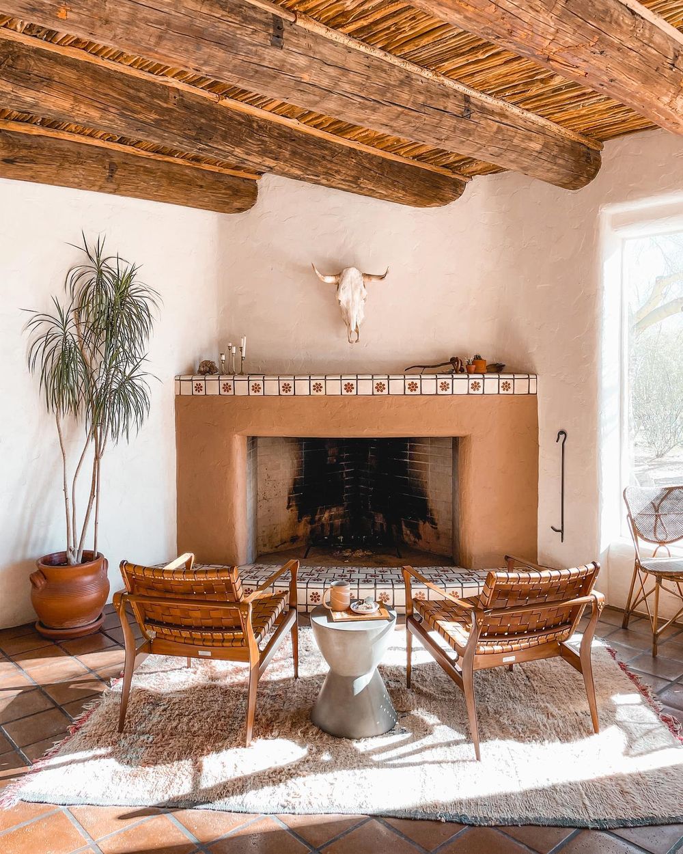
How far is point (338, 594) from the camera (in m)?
2.842
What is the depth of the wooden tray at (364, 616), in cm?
276.6
